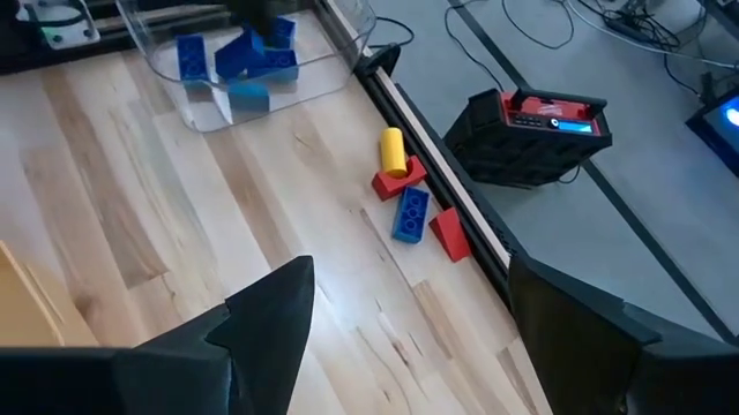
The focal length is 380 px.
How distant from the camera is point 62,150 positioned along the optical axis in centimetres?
39.8

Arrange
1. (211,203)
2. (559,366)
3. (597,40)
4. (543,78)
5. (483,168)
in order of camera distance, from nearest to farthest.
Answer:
(559,366)
(211,203)
(483,168)
(543,78)
(597,40)

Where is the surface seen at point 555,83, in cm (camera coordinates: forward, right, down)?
(194.1, 94.9, -65.8)

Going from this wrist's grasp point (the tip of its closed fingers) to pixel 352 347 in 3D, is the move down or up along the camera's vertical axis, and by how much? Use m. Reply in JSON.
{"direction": "down", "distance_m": 0.130}

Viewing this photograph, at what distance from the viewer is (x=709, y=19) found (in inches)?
95.32

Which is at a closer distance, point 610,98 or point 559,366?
point 559,366

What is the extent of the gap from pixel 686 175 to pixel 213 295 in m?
2.373

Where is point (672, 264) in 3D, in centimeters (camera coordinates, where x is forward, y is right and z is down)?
(166.8, 134.7, 25.2)

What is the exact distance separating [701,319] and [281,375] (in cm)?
212.1

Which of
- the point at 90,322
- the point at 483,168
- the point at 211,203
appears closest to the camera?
the point at 90,322

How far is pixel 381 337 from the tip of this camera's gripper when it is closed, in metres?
0.324

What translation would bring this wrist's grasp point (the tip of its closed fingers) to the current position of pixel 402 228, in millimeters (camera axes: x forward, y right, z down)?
(337, 22, 5)

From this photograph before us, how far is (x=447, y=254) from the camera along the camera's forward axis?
18.33 inches

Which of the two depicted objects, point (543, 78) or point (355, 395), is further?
point (543, 78)

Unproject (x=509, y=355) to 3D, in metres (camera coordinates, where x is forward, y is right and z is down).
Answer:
(0.436, 0.159, 0.173)

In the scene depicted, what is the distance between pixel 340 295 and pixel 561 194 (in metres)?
1.533

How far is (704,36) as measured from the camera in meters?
2.380

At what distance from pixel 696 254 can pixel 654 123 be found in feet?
2.419

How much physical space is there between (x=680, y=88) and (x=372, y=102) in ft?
8.362

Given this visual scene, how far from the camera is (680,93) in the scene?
7.144ft

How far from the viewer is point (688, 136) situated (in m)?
2.049

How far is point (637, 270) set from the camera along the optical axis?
1.607 m

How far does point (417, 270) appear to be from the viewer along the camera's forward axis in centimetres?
44.8

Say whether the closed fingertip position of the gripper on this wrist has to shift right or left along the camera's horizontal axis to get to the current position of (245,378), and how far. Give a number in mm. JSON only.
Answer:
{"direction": "left", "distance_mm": 33}

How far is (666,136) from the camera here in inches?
78.85

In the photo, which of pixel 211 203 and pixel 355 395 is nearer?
pixel 355 395

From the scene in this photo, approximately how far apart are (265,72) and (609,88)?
2.178m
